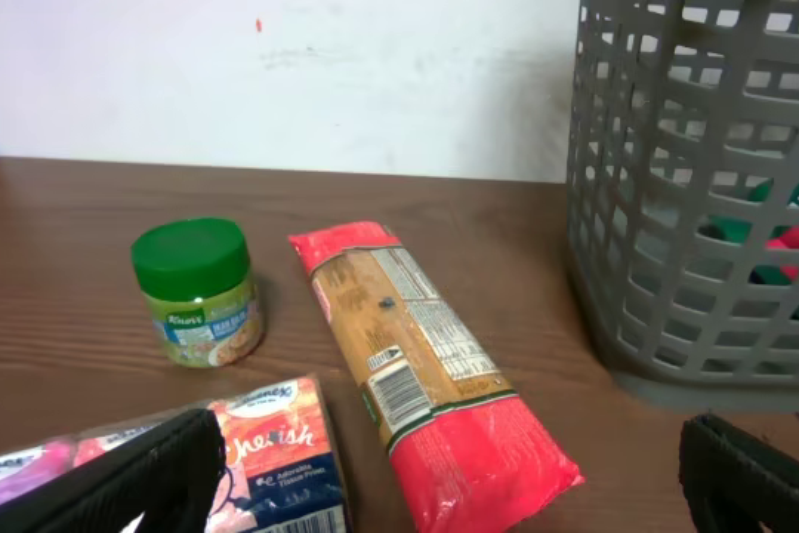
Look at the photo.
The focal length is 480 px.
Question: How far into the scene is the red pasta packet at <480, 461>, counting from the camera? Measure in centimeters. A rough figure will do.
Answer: around 24 centimeters

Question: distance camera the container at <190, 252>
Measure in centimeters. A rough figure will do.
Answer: around 29 centimeters

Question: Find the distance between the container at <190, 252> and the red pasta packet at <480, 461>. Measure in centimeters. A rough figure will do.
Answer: around 21 centimeters

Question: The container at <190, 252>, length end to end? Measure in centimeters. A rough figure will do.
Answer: around 10 centimeters

